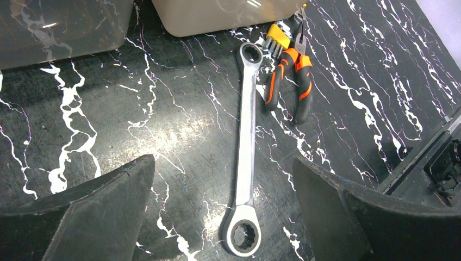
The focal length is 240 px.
(1) Looking at this frame, how far are the fingertips from the wrench at pixel (242, 217) in centimetres? Tell me briefly.
Solution: Looks like 9 centimetres.
